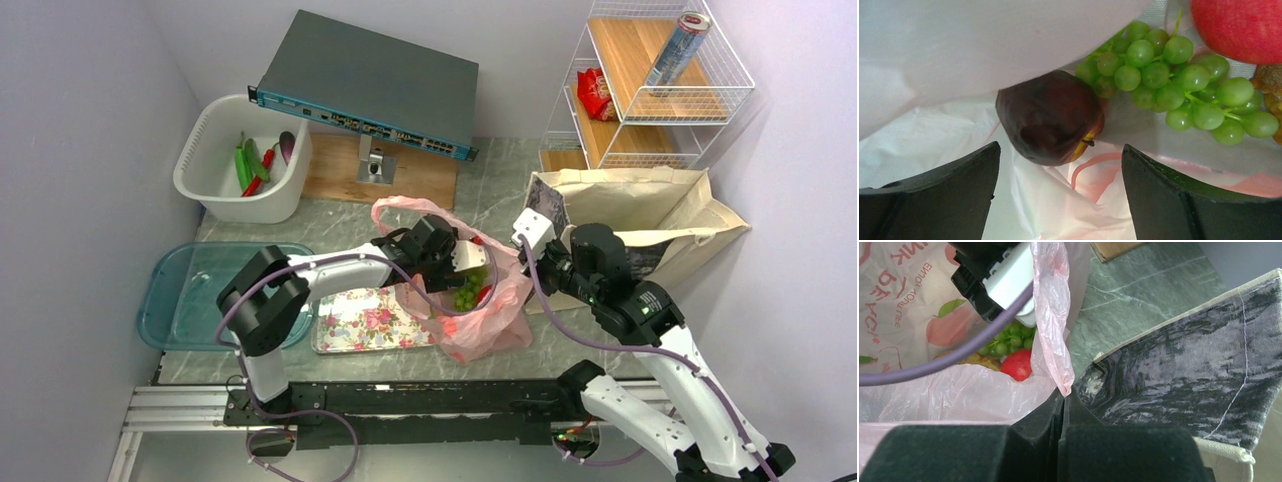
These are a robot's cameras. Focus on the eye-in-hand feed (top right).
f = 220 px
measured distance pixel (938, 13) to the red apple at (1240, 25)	29.8 centimeters
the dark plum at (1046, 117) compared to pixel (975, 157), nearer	pixel (975, 157)
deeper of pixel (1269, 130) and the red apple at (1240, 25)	pixel (1269, 130)
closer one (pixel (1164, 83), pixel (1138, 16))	pixel (1164, 83)
